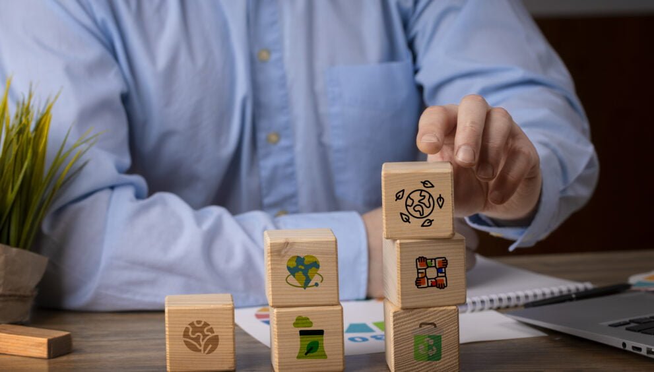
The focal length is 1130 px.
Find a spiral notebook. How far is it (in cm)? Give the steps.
Position in the image: (511, 286)
Endpoints: (467, 287), (591, 285)
Span in pixels = sqrt((591 - 467)**2 + (287 - 285)**2) = 124 px
Physical span ~ 9.8 cm
Depth = focal length * physical span / span in pixels = 1130 * 9.8 / 124 = 89.3 cm
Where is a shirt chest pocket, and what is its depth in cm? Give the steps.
Position in the image: (370, 126)
Endpoints: (356, 210), (381, 63)
Span in pixels = sqrt((381 - 356)**2 + (210 - 63)**2) = 149 px
Physical span ~ 14.2 cm
Depth = focal length * physical span / span in pixels = 1130 * 14.2 / 149 = 107.7 cm
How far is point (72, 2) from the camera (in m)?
0.949
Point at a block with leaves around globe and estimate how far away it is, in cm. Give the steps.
Position in the image: (417, 200)
Endpoints: (414, 161), (421, 238)
Span in pixels = sqrt((421 - 414)**2 + (238 - 161)**2) = 77 px
Physical span ~ 4.5 cm
Depth = focal length * physical span / span in pixels = 1130 * 4.5 / 77 = 66.0 cm
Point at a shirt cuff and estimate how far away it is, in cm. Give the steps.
Position in the image: (542, 214)
Endpoints: (506, 237), (559, 169)
Span in pixels = sqrt((559 - 506)**2 + (237 - 169)**2) = 86 px
Physical span ~ 7.0 cm
Depth = focal length * physical span / span in pixels = 1130 * 7.0 / 86 = 92.0 cm
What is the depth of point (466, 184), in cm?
80.8
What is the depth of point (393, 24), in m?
1.101
